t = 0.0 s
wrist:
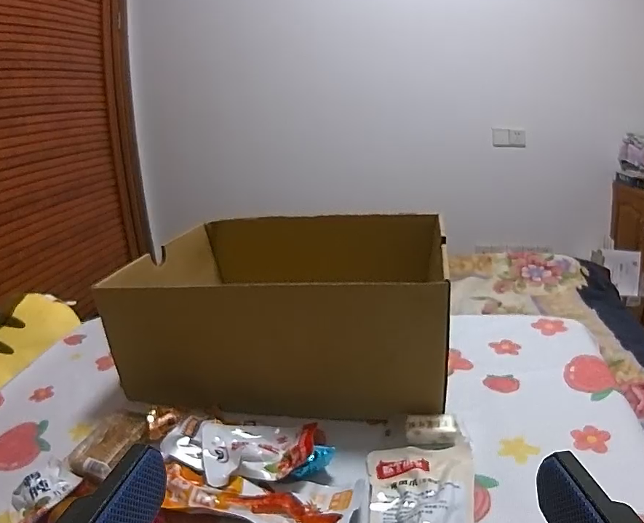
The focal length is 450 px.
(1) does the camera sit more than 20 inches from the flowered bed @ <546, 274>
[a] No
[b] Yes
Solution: [b]
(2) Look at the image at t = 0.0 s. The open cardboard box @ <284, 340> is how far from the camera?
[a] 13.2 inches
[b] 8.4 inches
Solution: [a]
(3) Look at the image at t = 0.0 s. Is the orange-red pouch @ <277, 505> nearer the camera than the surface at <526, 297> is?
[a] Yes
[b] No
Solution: [a]
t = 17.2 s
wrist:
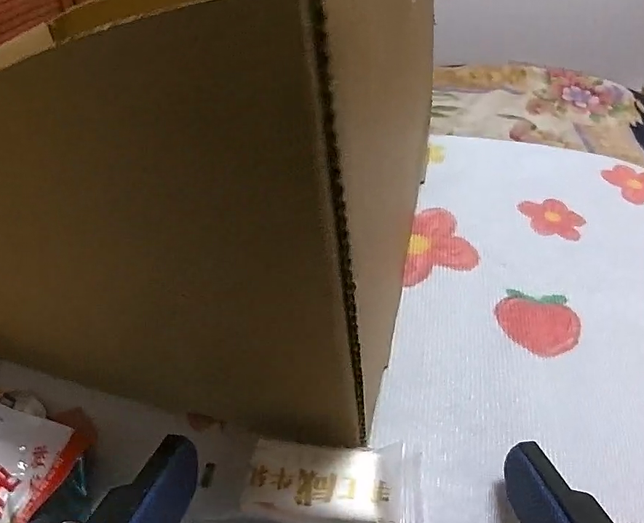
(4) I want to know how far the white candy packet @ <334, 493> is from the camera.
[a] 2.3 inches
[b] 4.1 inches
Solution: [b]
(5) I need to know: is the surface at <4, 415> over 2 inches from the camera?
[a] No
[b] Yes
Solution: [b]
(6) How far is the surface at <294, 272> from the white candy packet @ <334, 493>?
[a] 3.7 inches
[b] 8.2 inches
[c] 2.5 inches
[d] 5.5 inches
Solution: [c]
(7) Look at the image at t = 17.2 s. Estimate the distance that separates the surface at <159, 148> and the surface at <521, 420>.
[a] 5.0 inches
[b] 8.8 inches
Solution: [a]
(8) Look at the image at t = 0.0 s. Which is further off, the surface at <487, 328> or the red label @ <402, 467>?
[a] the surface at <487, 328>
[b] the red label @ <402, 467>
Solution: [a]
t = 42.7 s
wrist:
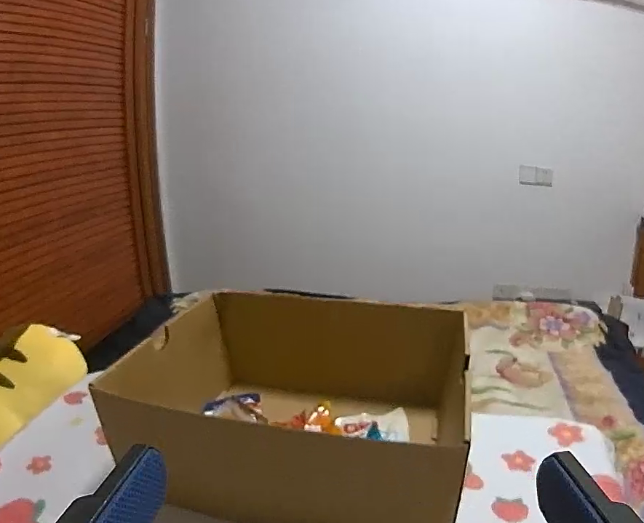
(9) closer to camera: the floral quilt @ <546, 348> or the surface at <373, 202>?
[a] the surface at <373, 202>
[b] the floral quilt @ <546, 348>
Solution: [b]
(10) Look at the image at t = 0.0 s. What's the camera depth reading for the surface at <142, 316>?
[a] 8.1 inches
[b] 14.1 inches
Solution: [b]
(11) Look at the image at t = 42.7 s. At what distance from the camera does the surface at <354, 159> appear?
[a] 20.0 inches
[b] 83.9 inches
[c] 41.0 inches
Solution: [b]
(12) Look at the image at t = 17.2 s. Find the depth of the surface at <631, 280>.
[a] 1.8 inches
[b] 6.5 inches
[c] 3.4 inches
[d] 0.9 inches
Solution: [b]
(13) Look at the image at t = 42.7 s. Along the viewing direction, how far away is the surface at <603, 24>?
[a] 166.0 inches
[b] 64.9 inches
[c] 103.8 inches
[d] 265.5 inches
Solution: [b]
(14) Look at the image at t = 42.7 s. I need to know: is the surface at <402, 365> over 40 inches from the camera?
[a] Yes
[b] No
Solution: [b]
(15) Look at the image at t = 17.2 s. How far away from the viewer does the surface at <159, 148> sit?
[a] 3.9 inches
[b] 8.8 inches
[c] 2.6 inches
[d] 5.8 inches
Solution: [c]
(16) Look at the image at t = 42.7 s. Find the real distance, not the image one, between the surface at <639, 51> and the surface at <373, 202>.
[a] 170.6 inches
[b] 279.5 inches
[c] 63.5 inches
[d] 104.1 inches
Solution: [c]
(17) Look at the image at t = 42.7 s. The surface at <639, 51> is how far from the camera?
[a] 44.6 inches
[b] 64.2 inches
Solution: [b]
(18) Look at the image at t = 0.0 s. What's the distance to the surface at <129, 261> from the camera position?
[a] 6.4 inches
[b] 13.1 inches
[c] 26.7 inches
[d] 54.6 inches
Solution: [d]
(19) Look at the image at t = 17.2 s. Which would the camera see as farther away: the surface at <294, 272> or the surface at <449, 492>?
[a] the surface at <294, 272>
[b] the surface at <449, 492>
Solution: [b]
